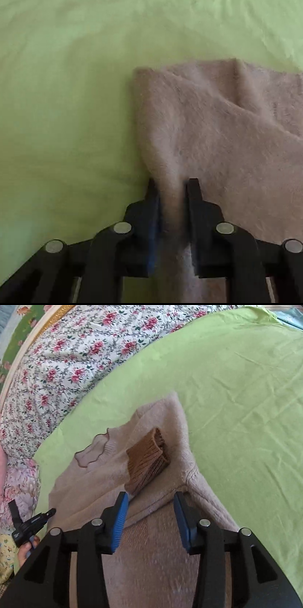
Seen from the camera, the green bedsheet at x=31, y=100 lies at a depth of 5.1 in.
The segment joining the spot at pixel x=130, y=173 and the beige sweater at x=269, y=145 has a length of 3.5 in.
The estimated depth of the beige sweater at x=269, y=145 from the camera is 5.1 in.
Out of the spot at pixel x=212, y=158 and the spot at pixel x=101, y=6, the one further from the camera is the spot at pixel x=101, y=6.
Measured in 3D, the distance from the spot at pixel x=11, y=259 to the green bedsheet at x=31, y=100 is 3.8 in.
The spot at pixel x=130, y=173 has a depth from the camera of 4.9 in.
